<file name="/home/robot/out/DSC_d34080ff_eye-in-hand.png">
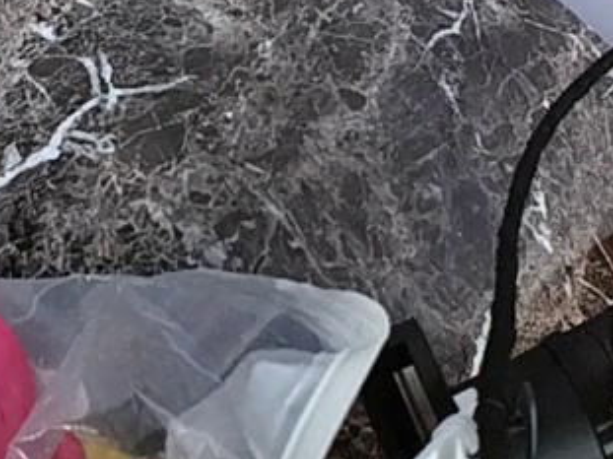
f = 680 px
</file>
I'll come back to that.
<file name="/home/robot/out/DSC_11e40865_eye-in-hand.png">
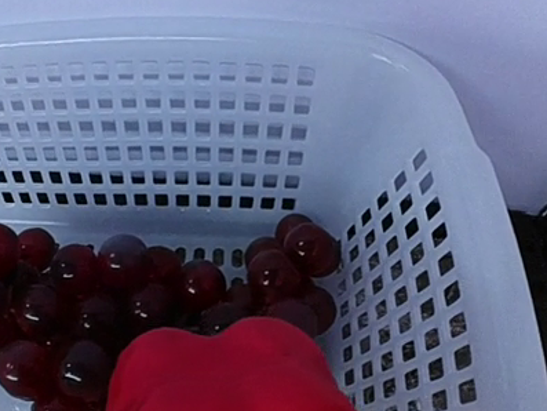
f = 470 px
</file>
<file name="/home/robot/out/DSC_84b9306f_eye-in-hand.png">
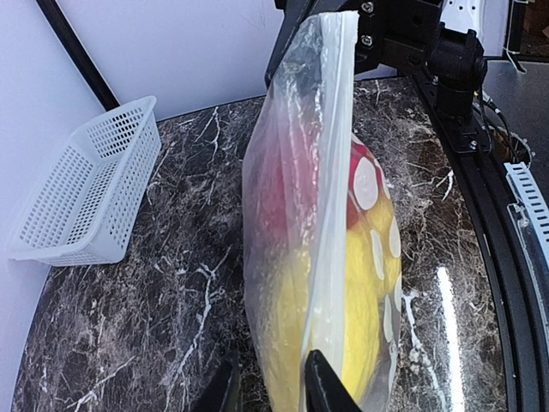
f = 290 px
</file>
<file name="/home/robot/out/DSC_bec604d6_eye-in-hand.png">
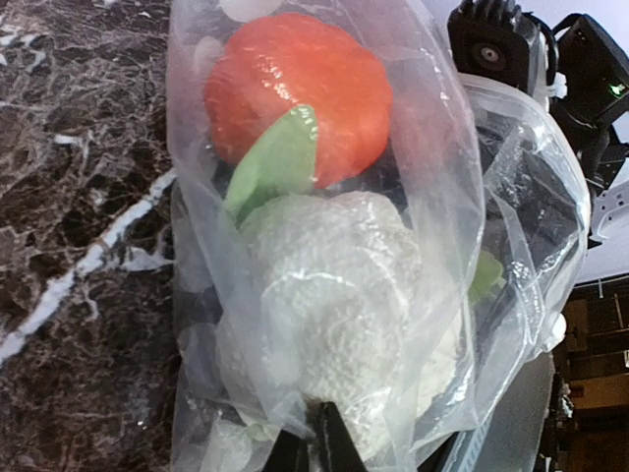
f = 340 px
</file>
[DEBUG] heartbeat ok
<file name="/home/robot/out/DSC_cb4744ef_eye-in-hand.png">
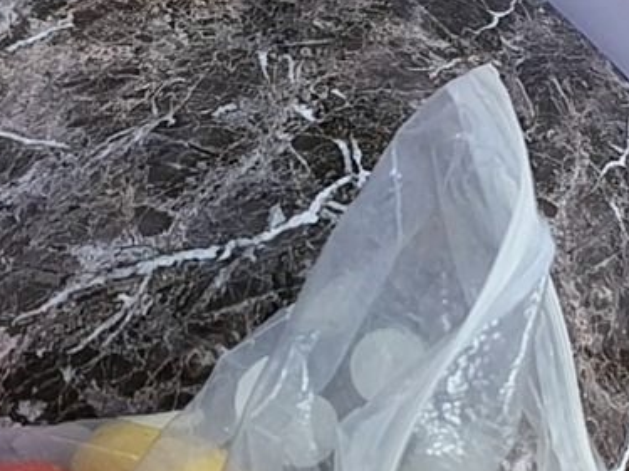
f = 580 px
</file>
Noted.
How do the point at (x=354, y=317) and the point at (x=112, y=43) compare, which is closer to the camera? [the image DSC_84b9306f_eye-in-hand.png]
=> The point at (x=354, y=317).
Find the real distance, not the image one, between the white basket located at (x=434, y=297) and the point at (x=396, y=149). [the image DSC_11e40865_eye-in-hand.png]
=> Approximately 6.2 centimeters.
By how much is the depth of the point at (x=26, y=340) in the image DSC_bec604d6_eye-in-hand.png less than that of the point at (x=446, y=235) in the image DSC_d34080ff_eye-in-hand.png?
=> 27.4 centimeters.
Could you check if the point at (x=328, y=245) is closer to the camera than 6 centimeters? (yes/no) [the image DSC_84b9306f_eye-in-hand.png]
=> No.
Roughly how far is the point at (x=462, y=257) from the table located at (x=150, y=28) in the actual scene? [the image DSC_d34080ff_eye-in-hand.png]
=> Approximately 20.1 centimeters.
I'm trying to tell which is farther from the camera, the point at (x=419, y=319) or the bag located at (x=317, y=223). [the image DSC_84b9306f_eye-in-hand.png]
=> The point at (x=419, y=319).
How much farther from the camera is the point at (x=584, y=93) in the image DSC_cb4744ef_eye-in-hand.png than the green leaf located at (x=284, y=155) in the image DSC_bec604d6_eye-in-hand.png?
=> 35.9 centimeters.
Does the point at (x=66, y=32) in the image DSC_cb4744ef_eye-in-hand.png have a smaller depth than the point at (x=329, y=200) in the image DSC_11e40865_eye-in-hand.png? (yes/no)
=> No.
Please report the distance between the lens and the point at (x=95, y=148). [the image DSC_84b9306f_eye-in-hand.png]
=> Approximately 59.8 centimeters.
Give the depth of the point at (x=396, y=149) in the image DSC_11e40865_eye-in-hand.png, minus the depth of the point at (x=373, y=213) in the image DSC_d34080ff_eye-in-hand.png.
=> -15.5 centimeters.
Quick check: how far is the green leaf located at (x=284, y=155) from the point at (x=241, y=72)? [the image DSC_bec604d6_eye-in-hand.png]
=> Approximately 3.3 centimeters.
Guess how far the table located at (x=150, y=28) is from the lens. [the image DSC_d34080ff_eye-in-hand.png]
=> Approximately 32.8 centimeters.
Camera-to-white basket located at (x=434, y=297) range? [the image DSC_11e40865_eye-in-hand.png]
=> Approximately 14.8 centimeters.
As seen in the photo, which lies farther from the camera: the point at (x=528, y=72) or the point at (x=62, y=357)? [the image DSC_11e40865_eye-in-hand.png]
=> The point at (x=528, y=72).
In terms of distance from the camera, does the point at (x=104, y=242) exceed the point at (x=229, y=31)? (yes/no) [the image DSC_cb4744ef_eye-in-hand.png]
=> No.
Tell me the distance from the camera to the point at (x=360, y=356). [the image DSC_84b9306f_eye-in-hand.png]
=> Approximately 12.6 centimeters.
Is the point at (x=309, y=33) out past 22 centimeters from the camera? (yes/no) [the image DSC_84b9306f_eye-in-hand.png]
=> No.
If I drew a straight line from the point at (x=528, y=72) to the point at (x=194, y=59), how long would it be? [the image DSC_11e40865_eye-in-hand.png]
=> Approximately 15.8 centimeters.
